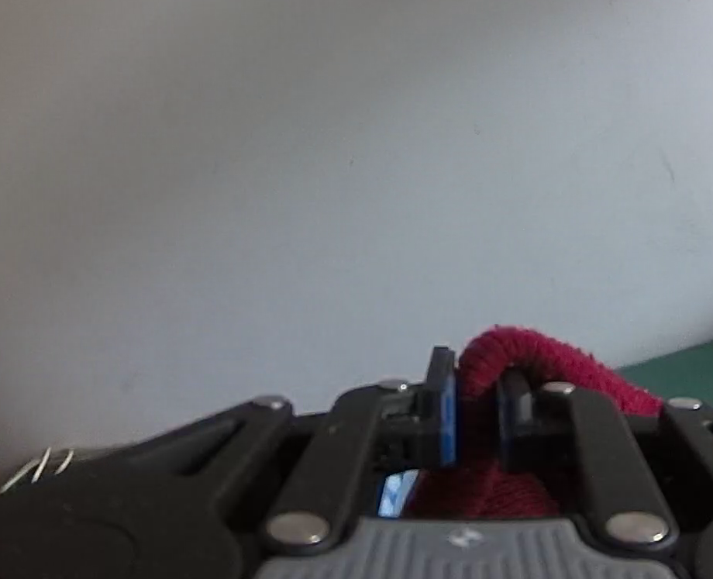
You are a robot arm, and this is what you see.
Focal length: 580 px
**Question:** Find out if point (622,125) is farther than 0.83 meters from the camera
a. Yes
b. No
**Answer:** b. No

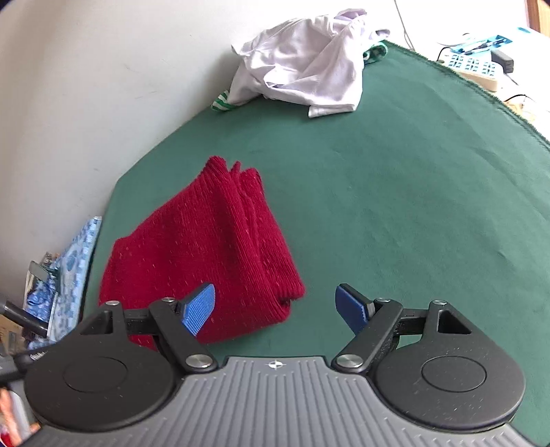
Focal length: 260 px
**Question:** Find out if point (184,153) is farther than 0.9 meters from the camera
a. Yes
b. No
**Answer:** b. No

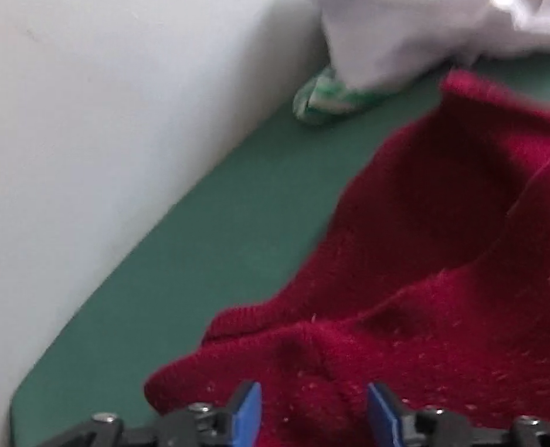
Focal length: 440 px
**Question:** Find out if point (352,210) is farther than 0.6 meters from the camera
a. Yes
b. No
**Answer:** b. No

